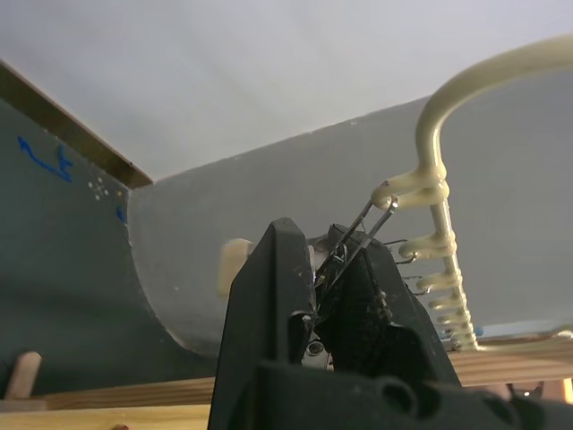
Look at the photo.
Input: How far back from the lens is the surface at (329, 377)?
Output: 0.049 meters
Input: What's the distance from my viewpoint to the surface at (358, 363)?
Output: 0.069 meters
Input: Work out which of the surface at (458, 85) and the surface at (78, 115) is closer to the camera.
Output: the surface at (458, 85)
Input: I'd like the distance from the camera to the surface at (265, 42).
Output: 0.667 meters
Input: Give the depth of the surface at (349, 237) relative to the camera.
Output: 0.085 meters
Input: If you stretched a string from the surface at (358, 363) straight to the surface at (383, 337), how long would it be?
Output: 0.009 meters
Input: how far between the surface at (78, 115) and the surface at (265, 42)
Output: 0.464 meters
